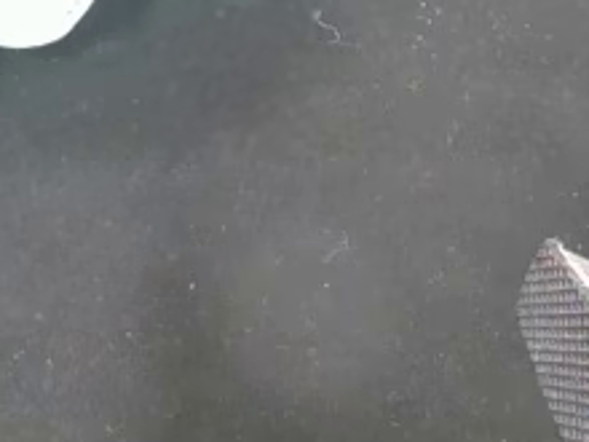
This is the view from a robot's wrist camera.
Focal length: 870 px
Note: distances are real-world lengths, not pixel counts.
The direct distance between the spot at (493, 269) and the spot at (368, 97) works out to 5.6 centimeters.
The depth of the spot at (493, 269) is 22.5 centimeters.
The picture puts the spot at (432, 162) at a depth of 23.7 centimeters.
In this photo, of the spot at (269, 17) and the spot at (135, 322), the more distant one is the spot at (269, 17).
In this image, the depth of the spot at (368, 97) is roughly 24.3 centimeters.
